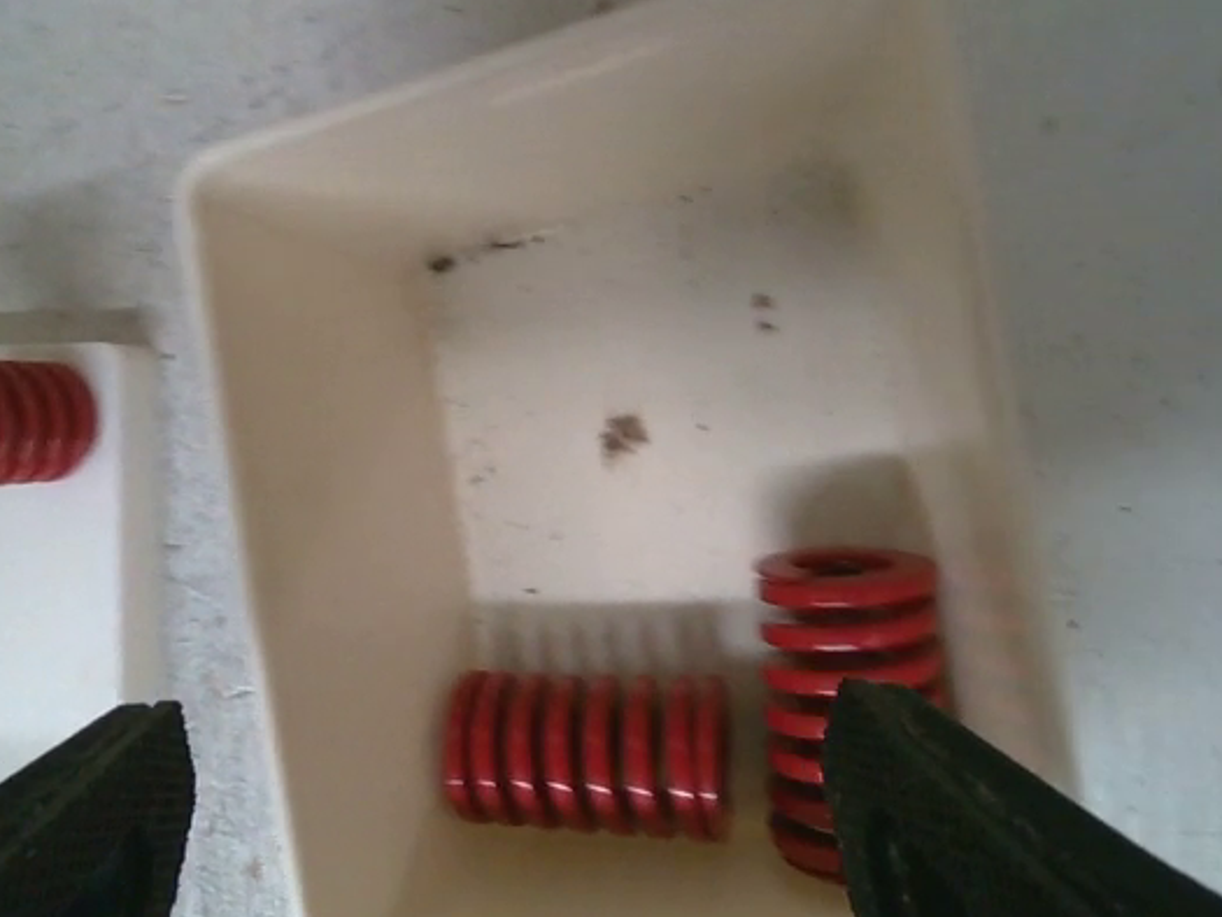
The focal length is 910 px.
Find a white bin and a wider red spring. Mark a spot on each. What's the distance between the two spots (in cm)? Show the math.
White bin: pixel (699, 201), depth ~ 18.1 cm
Wider red spring: pixel (543, 752), depth ~ 16.9 cm
Gap across the image ~ 11.1 cm
Depth gap = 18.1 - 16.9 = 1.2 cm
Distance = sqrt(gap across the image**2 + depth gap**2) = sqrt(11.1**2 + 1.2**2) = 11.2 cm
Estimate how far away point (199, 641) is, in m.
0.23
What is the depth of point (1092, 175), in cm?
15.7
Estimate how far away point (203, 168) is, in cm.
13.8
